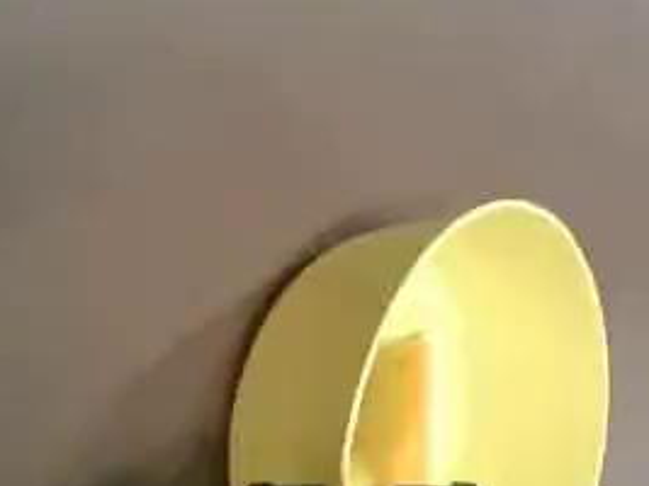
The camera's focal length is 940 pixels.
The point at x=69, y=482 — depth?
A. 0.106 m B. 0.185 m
B
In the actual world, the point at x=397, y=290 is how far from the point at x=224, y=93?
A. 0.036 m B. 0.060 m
B
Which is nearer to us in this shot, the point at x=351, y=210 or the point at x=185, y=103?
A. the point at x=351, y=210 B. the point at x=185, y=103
B
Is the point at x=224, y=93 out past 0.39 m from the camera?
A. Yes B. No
B
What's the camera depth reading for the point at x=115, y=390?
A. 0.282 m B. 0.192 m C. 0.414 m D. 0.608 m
B
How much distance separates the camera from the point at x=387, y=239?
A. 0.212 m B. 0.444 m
A
